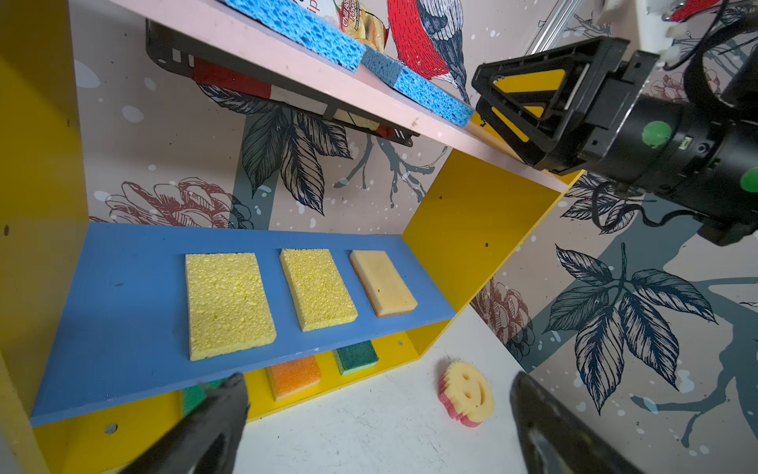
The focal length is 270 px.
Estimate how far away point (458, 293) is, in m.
0.485
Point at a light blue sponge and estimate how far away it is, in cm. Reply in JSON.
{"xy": [288, 18], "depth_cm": 12.9}
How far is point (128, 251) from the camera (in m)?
0.297
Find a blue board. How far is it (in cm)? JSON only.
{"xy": [119, 354], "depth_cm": 22.7}
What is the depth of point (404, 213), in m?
0.906
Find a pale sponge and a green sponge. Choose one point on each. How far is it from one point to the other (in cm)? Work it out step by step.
Pale sponge: at (230, 313), depth ≈ 28.1 cm
Green sponge: at (356, 358), depth ≈ 45.9 cm
Offset in the image plane ≈ 17.2 cm
Depth offset = 45.9 − 28.1 = 17.8 cm
Total distance = √(offset in the image plane² + depth offset²) = √(17.2² + 17.8²) = 24.8 cm
